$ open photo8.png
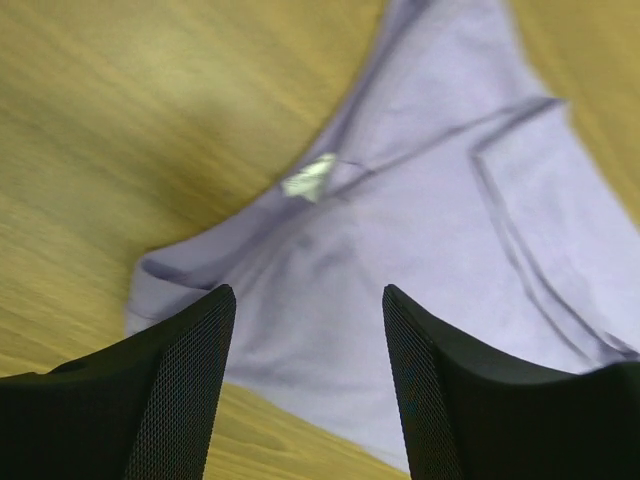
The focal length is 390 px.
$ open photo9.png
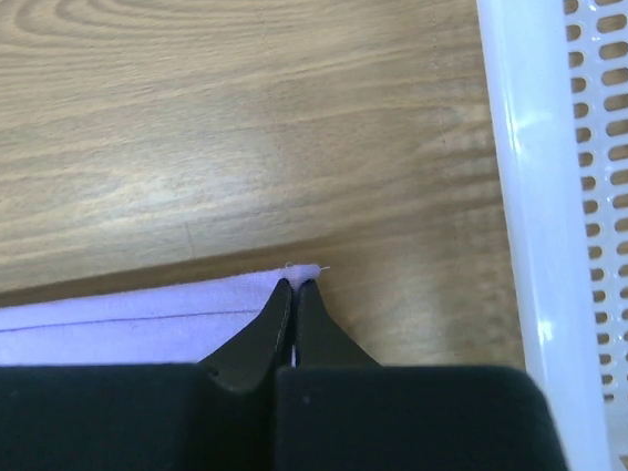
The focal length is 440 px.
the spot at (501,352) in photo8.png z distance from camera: 8.4 cm
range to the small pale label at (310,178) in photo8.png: 18.8 cm
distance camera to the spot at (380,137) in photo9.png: 18.2 cm
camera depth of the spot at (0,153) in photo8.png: 14.9 cm
